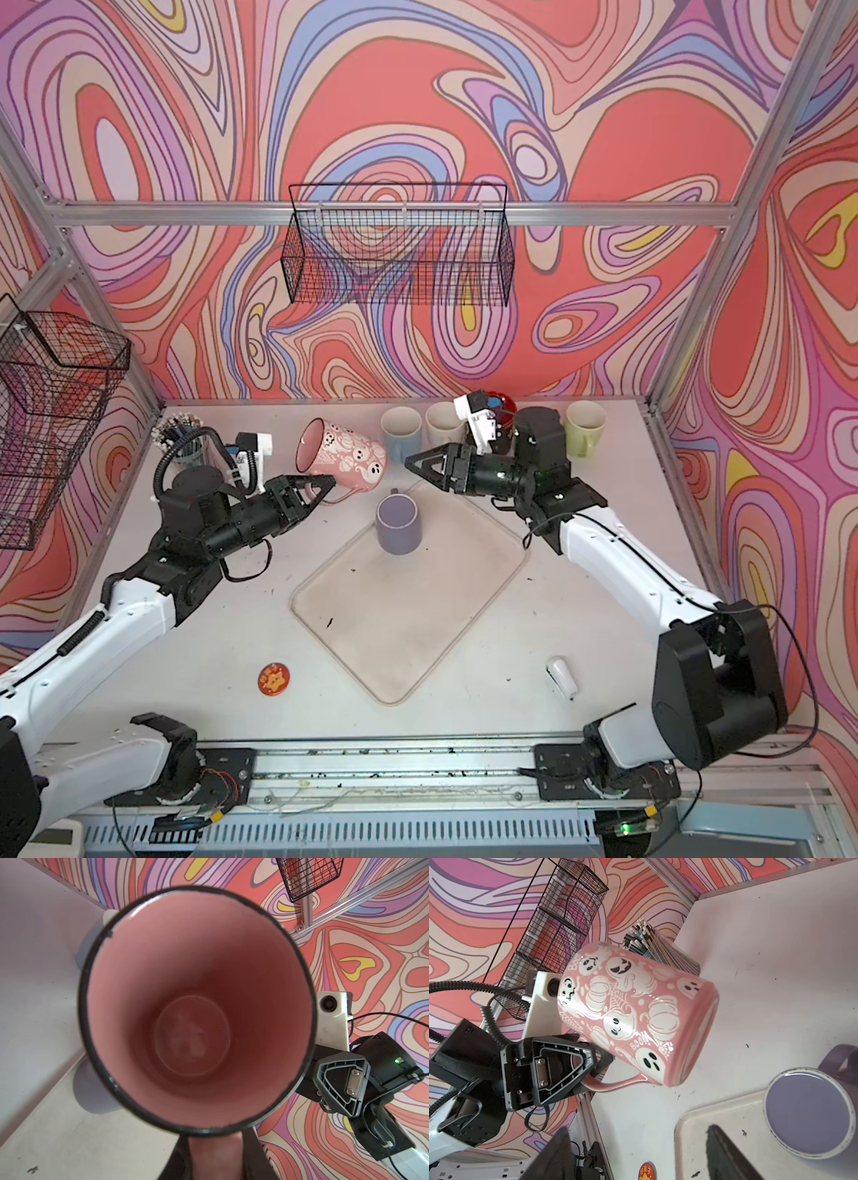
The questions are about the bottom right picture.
Distance from the claw tips to the purple mug at pixel (814, 1119) is estimated at 7.7 inches.
